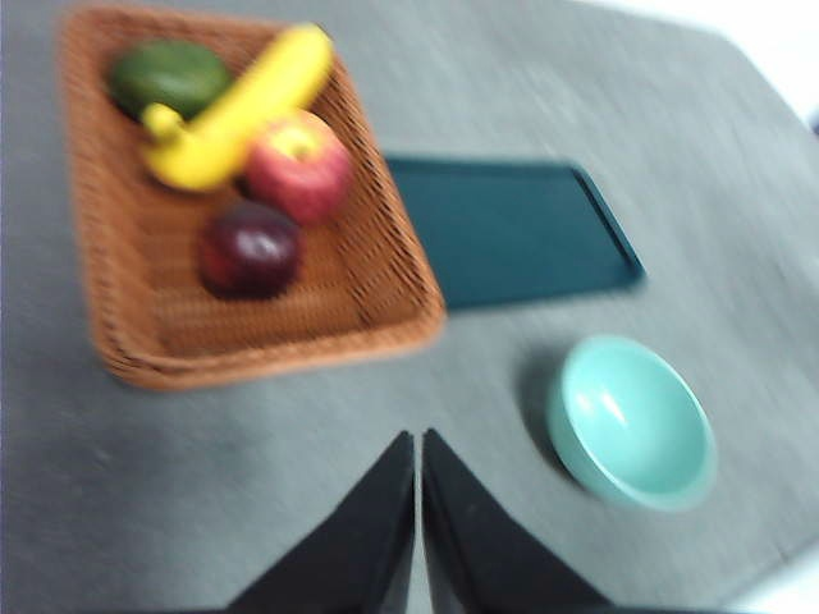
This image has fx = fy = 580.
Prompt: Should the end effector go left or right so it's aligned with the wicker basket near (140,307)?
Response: The wicker basket? left.

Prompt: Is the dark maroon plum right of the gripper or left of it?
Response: Pretty sure it's left.

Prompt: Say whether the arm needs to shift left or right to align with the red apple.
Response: It's left for the red apple.

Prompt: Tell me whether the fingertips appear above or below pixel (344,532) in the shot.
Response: In the shot, the fingertips are above pixel (344,532).

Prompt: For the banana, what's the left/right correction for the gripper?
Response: About 12.6 cm to the left.

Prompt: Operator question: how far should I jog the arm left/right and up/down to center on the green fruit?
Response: The offset is 16.8 cm to the left and 8.0 cm up.

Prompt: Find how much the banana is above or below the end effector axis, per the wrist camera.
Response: Offset is 5.8 cm up.

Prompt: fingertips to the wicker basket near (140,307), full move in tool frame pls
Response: The TCP reaches the wicker basket near (140,307) after a tool-frame translation of 15.9 cm to the left, 4.5 cm down and 20.5 cm forward.

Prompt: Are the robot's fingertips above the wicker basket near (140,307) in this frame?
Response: No.

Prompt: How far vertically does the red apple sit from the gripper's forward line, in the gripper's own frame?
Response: It's 2.5 cm up.

